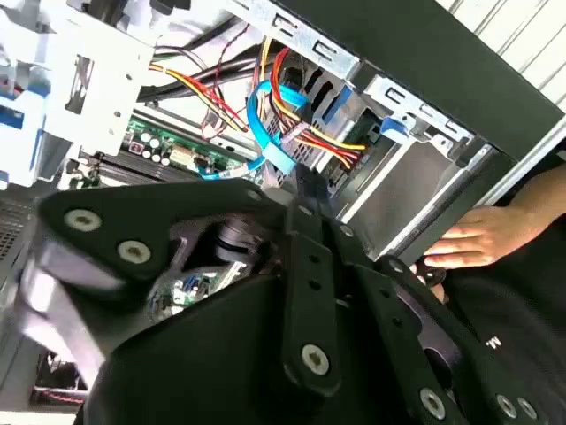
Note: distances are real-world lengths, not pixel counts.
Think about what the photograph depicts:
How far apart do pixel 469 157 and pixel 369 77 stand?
0.271ft

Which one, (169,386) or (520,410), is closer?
(169,386)

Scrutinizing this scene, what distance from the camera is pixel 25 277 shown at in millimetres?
69

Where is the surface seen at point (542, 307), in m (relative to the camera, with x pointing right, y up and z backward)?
(0.390, -0.145, -0.518)

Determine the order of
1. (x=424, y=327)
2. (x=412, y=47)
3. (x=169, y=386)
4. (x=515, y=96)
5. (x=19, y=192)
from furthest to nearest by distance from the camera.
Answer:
1. (x=19, y=192)
2. (x=515, y=96)
3. (x=412, y=47)
4. (x=424, y=327)
5. (x=169, y=386)

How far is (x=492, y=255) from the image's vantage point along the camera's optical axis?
1.493 feet

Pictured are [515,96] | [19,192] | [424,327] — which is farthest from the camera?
[19,192]

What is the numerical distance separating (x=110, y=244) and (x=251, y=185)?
56 millimetres

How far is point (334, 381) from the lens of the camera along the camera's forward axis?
6.2cm

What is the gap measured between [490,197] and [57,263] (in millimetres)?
509

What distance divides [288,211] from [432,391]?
0.065 meters

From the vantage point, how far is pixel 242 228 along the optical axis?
0.355ft

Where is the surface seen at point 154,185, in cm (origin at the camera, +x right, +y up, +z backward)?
(-3.3, 0.7, -9.1)

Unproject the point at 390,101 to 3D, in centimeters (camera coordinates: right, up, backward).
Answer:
(5.7, 5.8, -18.3)

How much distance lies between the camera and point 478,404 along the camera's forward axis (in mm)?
81

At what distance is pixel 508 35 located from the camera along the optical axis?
1.114 feet

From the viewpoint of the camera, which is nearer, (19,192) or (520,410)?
(520,410)

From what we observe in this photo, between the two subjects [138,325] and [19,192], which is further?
[19,192]

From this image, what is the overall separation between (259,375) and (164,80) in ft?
0.887

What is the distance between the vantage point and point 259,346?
7.1 cm

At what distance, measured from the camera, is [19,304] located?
7.3 cm

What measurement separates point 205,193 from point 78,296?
43 mm

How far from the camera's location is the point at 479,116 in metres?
0.190
